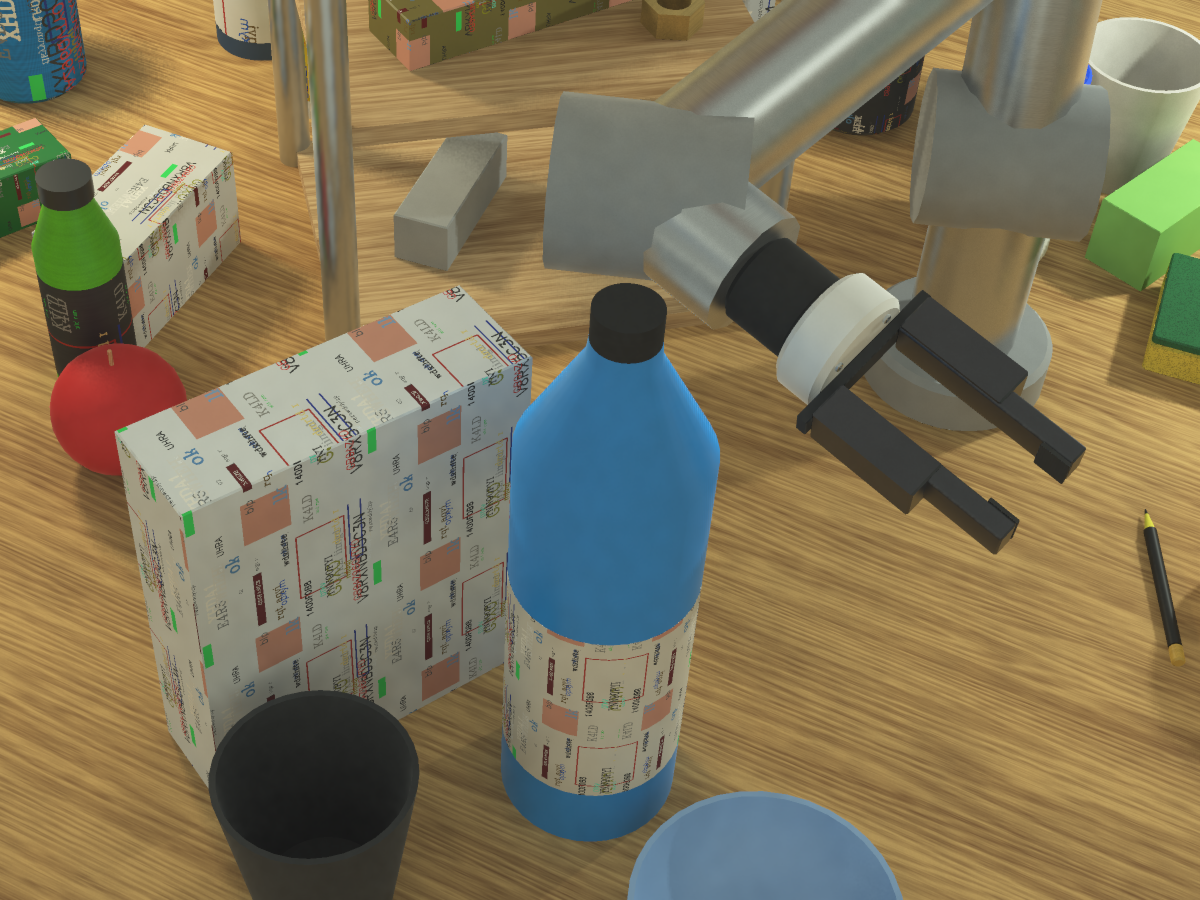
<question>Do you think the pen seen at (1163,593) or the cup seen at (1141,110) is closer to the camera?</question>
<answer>The pen.</answer>
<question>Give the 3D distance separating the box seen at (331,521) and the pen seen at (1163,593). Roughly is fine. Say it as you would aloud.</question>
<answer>Four hundred eighty-nine millimetres.</answer>
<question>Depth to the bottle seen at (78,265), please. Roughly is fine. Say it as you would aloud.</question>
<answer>One thousand thirty-nine millimetres.</answer>
